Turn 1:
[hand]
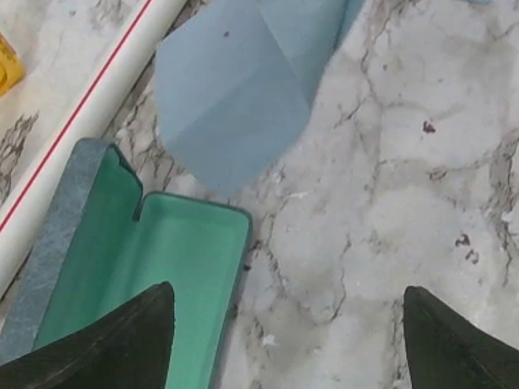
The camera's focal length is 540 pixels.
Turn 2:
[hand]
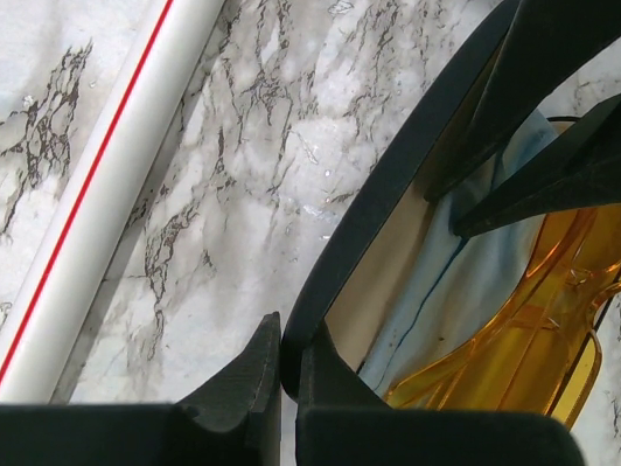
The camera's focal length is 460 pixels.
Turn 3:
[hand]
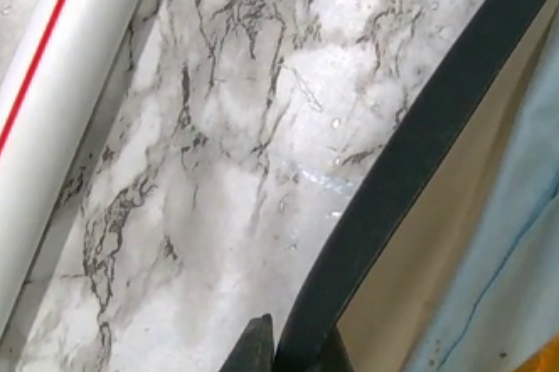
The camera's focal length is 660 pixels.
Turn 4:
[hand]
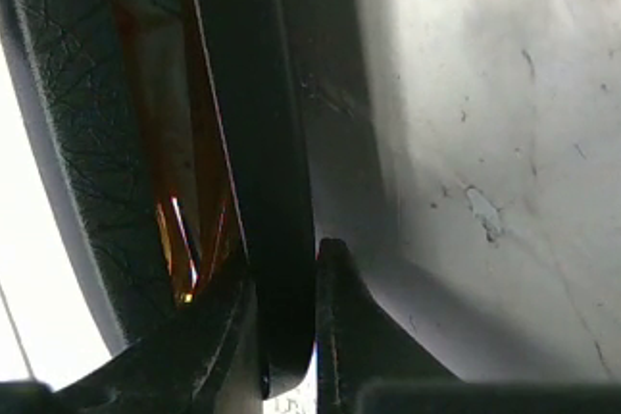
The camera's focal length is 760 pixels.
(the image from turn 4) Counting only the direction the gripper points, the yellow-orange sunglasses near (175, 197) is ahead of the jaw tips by 1cm.
